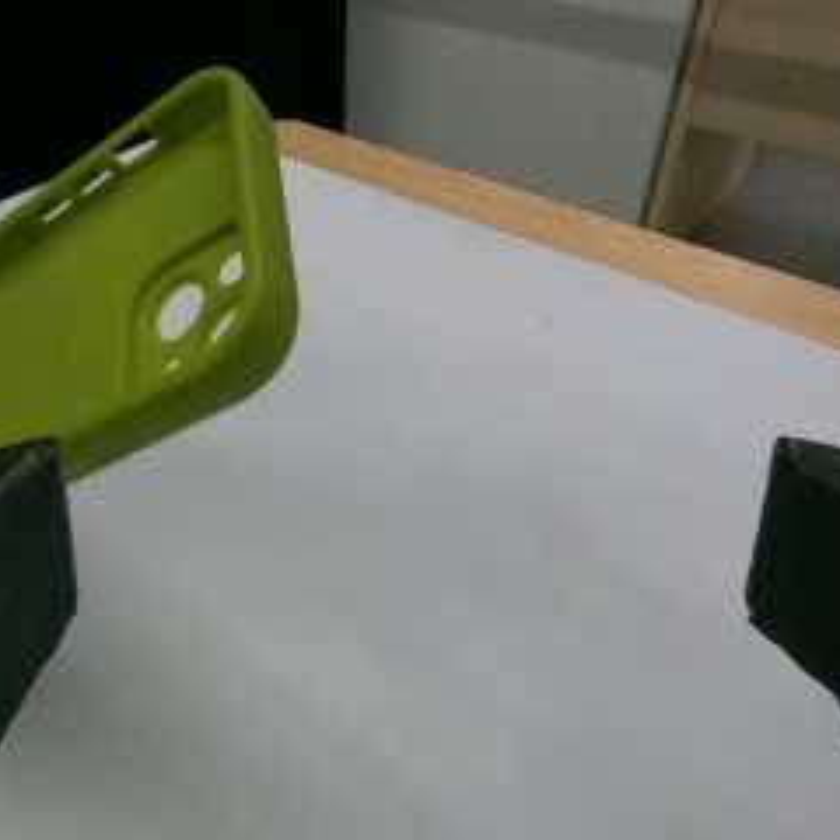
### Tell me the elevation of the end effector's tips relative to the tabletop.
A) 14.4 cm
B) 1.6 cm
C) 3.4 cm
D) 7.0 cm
A)

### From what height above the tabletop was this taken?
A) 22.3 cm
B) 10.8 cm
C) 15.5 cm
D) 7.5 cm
A)

